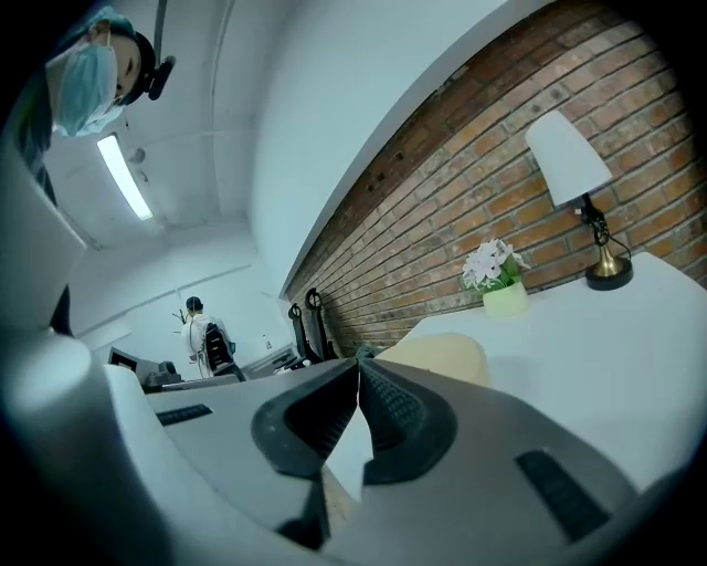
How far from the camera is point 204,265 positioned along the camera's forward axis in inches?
83.14

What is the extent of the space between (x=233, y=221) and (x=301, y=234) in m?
2.504

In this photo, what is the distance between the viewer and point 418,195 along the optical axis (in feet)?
1.831

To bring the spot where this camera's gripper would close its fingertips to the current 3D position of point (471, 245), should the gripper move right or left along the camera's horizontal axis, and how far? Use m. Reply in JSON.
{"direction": "right", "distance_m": 0.385}

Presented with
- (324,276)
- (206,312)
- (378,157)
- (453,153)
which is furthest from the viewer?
(206,312)

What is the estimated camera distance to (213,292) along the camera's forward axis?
6.736 ft

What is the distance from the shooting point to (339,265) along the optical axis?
43.96 inches

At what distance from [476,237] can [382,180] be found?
0.437 meters

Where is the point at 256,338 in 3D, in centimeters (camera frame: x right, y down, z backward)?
(-138.9, 82.6, -206.6)

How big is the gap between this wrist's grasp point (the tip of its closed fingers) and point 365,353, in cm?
96.7

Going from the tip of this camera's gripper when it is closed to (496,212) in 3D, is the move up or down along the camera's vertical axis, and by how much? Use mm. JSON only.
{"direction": "up", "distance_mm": 250}

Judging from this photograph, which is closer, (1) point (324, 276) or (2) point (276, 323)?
(1) point (324, 276)

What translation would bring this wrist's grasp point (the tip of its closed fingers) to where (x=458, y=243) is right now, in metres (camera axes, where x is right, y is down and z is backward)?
(0.356, -0.176, -0.402)

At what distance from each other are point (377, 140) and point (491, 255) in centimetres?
53.1

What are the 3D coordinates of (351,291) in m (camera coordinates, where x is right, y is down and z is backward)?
(-0.028, 0.076, -1.100)

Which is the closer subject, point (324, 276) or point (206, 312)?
point (324, 276)

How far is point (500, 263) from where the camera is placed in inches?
13.61

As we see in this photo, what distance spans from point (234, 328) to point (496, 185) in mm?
2834

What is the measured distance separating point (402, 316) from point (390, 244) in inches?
14.43

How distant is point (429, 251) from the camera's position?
605 mm

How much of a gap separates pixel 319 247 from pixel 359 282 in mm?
462

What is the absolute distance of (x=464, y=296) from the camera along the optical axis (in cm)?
54.8

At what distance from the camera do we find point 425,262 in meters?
0.632

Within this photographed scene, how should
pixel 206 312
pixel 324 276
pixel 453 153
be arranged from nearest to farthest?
pixel 453 153
pixel 324 276
pixel 206 312

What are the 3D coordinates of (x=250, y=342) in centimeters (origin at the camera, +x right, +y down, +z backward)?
(-146.4, 86.2, -200.6)

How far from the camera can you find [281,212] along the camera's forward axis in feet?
4.124
